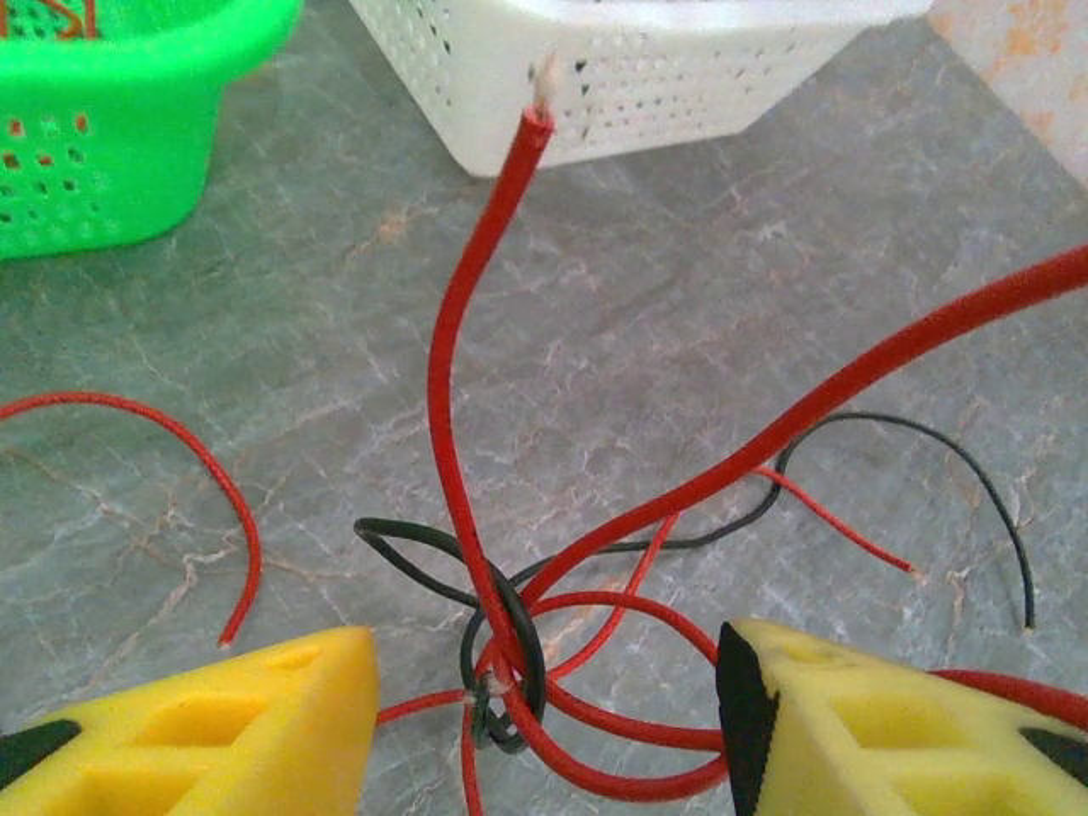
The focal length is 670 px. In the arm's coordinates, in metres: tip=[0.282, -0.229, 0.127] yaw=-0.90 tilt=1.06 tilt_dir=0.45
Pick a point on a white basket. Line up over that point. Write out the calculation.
White basket: pixel (680, 85)
Going straight down, the gripper lands at: (404, 744)
Offset right in the picture ~ 0.081 m
Offset up in the picture ~ 0.252 m
Picture right, in the arm's axes = (cos(yaw), sin(yaw)) = (cos(-0.90), sin(-0.90)) = (0.622, -0.783)
Picture up, in the arm's axes = (-sin(yaw), cos(yaw)) = (0.783, 0.622)
Move = offset right * picture right + offset up * picture up = 0.081 * (0.622, -0.783) + 0.252 * (0.783, 0.622) = (0.248, 0.093) m
New position = tip + move = (0.282, -0.229) + (0.248, 0.093) = (0.530, -0.136) m
Length of the move = sqrt(0.248**2 + 0.093**2) = 0.265 m
Lined up to begin with (within 0.02 m)? 0.265 >= 0.02, so no
